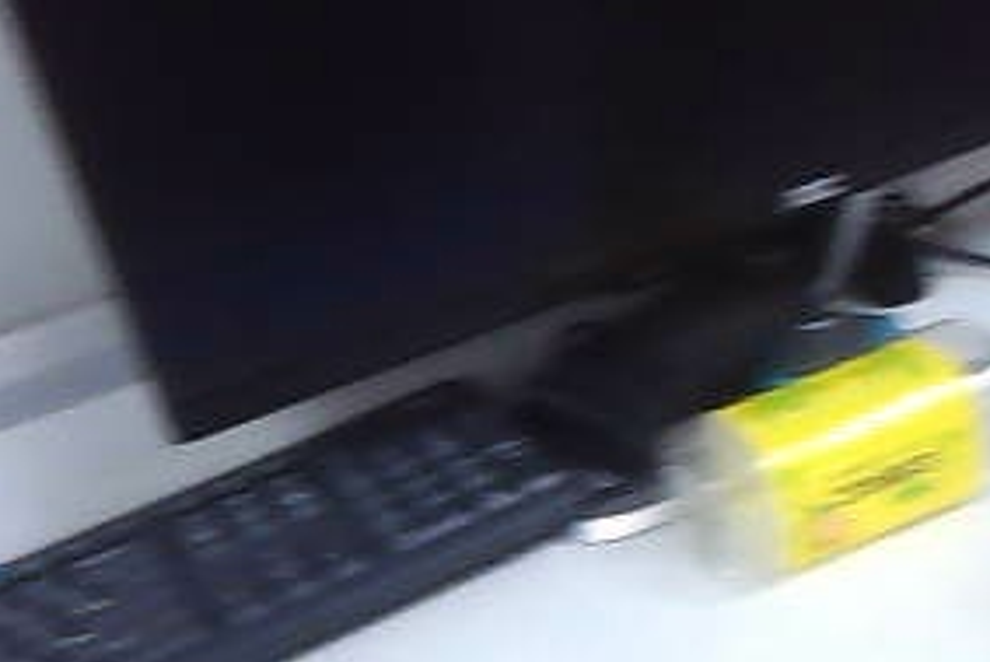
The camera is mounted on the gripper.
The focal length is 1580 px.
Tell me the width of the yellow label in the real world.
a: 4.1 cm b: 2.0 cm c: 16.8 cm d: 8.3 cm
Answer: d
